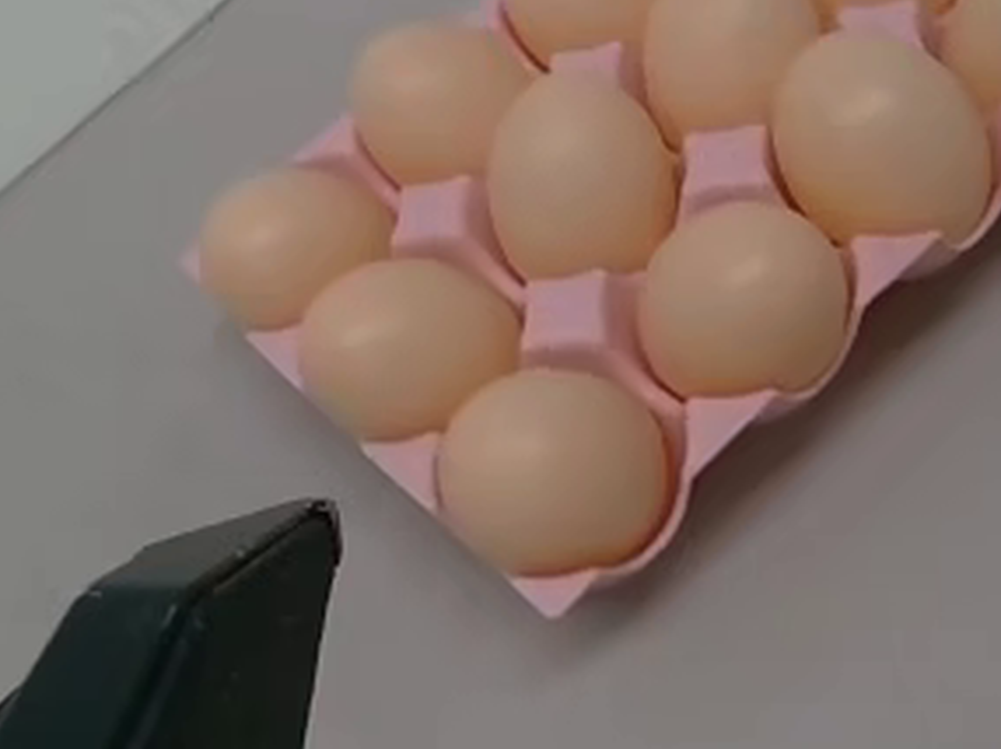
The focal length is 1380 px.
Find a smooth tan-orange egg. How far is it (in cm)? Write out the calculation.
Position in the image: (579, 180)
Opposite edges: (581, 75), (581, 271)
Size in the image = 271 − 75 = 196 px
True size ≈ 4.1 cm
Distance from the camera = focal length × true size ÷ size in the image = 1380 × 4.1 ÷ 196 = 28.9 cm
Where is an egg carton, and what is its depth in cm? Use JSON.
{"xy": [579, 320], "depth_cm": 26.7}
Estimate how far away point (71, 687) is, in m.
0.07
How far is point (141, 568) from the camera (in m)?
0.08
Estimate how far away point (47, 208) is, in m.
0.37
